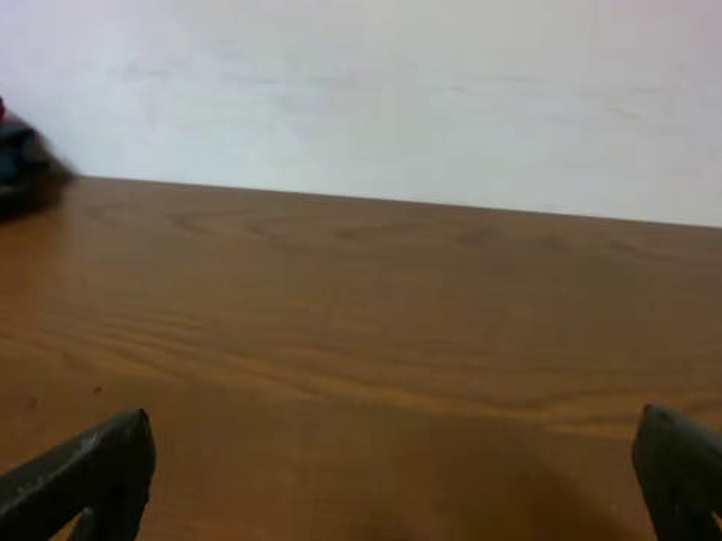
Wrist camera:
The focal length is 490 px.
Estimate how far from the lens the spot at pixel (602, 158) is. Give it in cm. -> 53.7
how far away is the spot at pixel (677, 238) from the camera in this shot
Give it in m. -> 0.536
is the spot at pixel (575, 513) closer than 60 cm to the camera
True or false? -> true
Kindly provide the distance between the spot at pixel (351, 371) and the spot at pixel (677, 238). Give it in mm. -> 426
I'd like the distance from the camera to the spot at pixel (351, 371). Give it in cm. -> 35.5
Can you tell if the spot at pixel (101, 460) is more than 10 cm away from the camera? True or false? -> false
